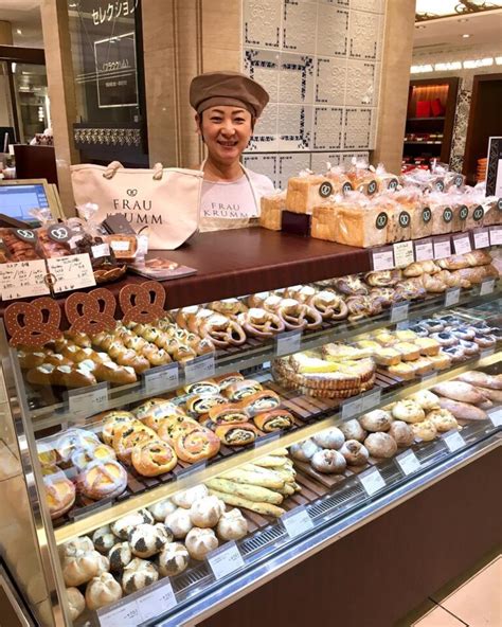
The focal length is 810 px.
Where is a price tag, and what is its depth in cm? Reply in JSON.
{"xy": [71, 272], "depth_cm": 180.1}
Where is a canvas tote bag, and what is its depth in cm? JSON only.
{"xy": [144, 199], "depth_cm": 213.5}
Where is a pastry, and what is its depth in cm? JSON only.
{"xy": [154, 458], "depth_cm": 215.1}
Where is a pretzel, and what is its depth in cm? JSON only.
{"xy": [33, 322], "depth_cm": 175.4}
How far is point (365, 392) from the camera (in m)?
2.566
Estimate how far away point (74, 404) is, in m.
1.993
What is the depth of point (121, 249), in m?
1.946
